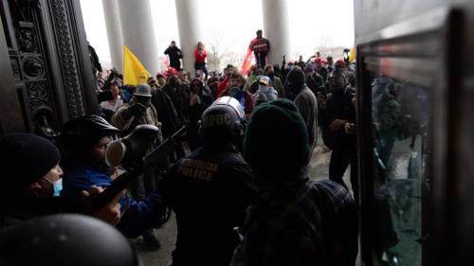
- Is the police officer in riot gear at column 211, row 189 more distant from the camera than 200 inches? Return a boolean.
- False
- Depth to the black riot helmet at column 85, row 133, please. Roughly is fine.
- 281 centimetres
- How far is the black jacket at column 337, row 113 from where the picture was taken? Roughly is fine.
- 483 centimetres
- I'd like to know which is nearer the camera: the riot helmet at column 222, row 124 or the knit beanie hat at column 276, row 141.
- The knit beanie hat
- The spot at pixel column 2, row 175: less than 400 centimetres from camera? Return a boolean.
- True
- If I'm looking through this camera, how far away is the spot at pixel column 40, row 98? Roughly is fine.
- 322 centimetres
